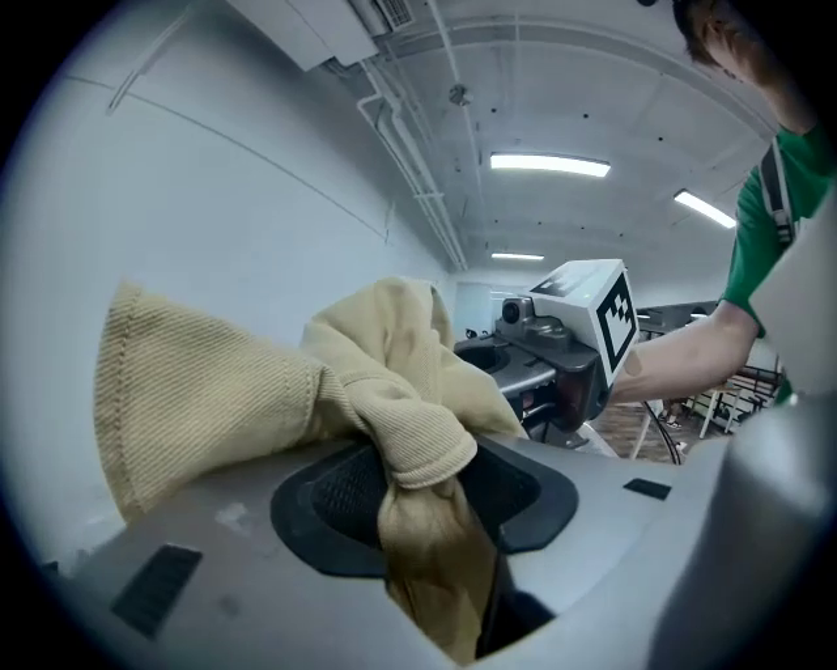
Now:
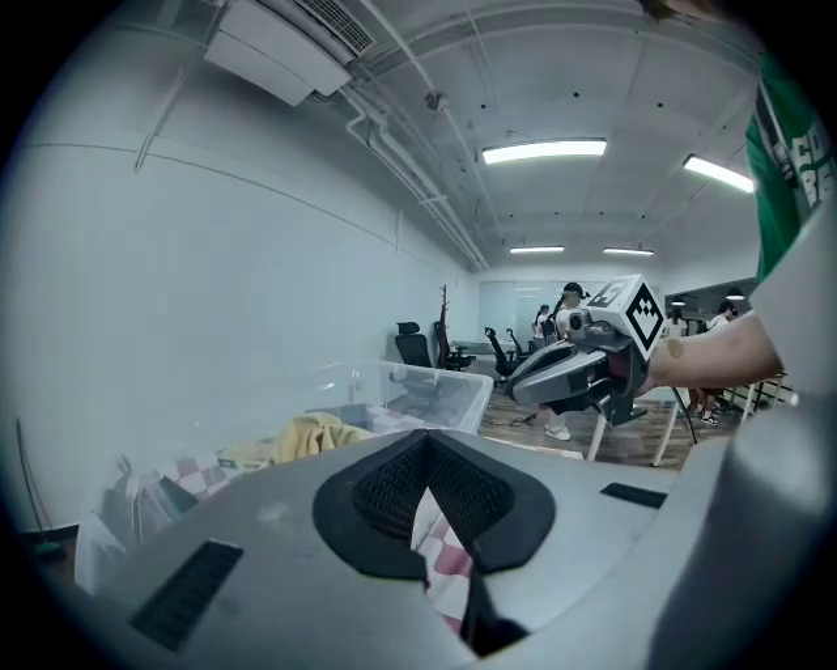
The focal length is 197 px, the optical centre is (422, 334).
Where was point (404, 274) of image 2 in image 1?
[391, 269]
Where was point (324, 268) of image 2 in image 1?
[312, 256]
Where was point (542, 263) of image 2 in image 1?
[518, 270]
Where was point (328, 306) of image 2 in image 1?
[314, 300]
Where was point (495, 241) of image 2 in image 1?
[477, 244]
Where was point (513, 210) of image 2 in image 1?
[499, 215]
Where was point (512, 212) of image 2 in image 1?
[497, 218]
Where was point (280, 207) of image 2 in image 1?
[271, 179]
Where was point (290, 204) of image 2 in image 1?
[283, 178]
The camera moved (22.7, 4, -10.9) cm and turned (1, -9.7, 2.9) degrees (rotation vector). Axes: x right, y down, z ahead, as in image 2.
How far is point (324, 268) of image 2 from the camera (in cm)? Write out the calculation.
In image 1: (312, 256)
Lens distortion: too large to triangulate
Depth by eye ≈ 158.2 cm
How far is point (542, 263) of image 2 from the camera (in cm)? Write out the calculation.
In image 1: (518, 270)
Lens distortion: too large to triangulate
Depth by eye ≈ 457.5 cm
